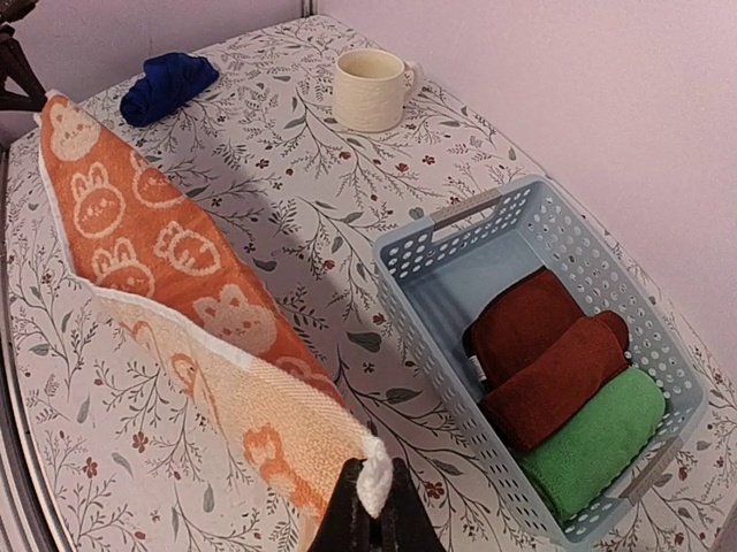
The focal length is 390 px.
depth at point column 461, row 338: 364 mm.
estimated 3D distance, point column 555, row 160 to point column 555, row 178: 27 mm.
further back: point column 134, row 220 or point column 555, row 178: Point column 555, row 178.
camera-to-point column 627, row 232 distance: 432 mm.
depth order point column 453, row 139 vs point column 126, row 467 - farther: Point column 453, row 139.
